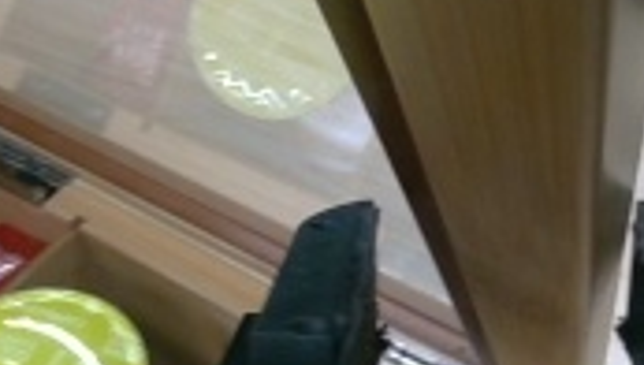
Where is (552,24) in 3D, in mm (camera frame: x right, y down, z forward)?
(16, -11, 56)

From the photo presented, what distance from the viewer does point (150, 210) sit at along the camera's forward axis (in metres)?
0.238

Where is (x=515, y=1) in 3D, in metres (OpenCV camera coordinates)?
(0.014, -0.013, 0.056)

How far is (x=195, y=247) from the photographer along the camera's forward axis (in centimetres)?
23.1

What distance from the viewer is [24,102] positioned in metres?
0.261

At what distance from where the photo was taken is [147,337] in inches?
9.82

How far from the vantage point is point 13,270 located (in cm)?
26.0

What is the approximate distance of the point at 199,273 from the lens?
22.4 centimetres

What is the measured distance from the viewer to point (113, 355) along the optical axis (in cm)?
21.5

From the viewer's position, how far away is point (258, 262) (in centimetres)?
22.1

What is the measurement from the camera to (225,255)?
0.744 ft
